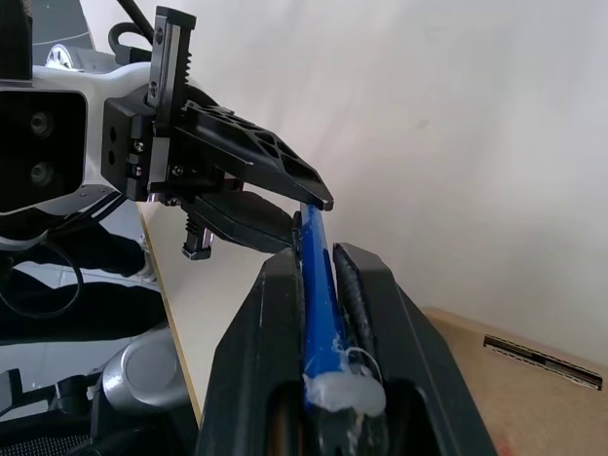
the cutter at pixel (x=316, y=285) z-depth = 3 inches.
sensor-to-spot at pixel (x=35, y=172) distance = 5 inches.
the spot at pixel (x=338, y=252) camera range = 3 inches.
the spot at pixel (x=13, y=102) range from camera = 4 inches.
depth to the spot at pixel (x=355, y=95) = 10 inches.
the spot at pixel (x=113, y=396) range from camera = 16 inches.
